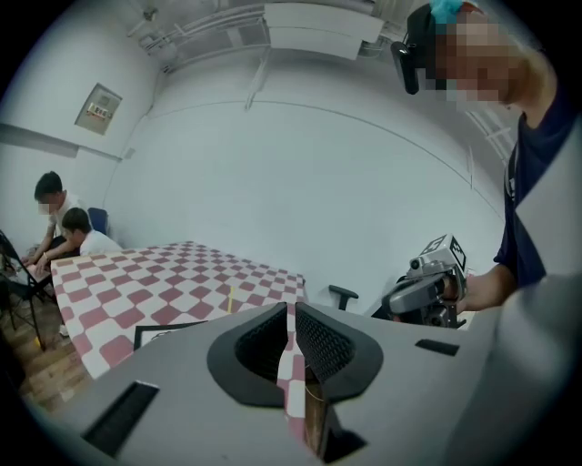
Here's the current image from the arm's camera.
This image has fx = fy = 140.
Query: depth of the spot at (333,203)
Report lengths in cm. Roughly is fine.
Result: roughly 98 centimetres
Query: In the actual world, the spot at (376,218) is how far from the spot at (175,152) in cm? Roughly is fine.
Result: roughly 197 centimetres
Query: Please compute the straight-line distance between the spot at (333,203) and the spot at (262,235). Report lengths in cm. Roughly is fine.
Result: roughly 58 centimetres
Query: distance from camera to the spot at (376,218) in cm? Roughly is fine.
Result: roughly 96 centimetres
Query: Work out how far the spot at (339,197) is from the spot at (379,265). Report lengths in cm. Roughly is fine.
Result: roughly 63 centimetres
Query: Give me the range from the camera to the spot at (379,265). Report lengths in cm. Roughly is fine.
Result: roughly 98 centimetres
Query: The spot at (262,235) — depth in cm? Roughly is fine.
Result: roughly 102 centimetres
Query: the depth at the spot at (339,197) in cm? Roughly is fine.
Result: roughly 97 centimetres
